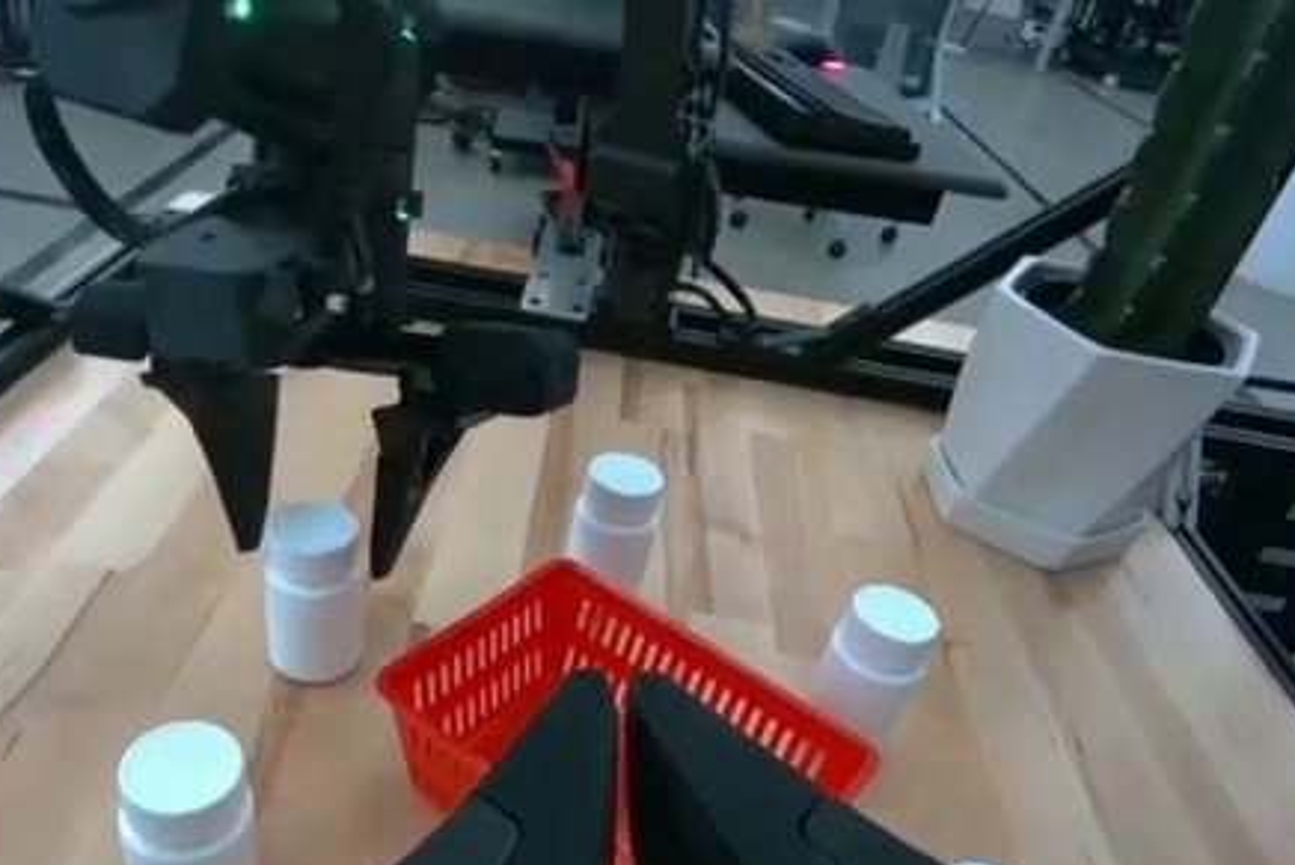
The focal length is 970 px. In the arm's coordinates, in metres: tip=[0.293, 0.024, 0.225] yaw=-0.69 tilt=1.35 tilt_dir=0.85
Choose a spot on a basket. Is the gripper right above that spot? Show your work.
Basket: at (470, 685)
Going straight down, the gripper lands: below the picture
Error right in the picture ~ -0.011 m
Error up in the picture ~ 0.210 m
Picture right, in the arm's axes = (cos(yaw), sin(yaw)) = (cos(-0.69), sin(-0.69)) = (0.771, -0.637)
Picture up, in the arm's axes = (-sin(yaw), cos(yaw)) = (0.637, 0.771)
Move = error right * picture right + error up * picture up = -0.011 * (0.771, -0.637) + 0.210 * (0.637, 0.771) = (0.125, 0.169) m
Target = tip + move = (0.293, 0.024) + (0.125, 0.169) = (0.418, 0.193) m
Length of the move = sqrt(0.125**2 + 0.169**2) = 0.210 m
Lined up (within 0.02 m)? 0.210 >= 0.02, so no
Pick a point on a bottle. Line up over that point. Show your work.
Bottle: at (185, 798)
Going straight down, the gripper lands: below the picture
Error right in the picture ~ -0.091 m
Error up in the picture ~ 0.110 m
Picture right, in the arm's axes = (cos(yaw), sin(yaw)) = (cos(-0.69), sin(-0.69)) = (0.771, -0.637)
Picture up, in the arm's axes = (-sin(yaw), cos(yaw)) = (0.637, 0.771)
Move = error right * picture right + error up * picture up = -0.091 * (0.771, -0.637) + 0.110 * (0.637, 0.771) = (0.000, 0.143) m
Target = tip + move = (0.293, 0.024) + (0.000, 0.143) = (0.293, 0.167) m
Length of the move = sqrt(0.000**2 + 0.143**2) = 0.143 m
Lined up already (within 0.02 m)? 0.143 >= 0.02, so no
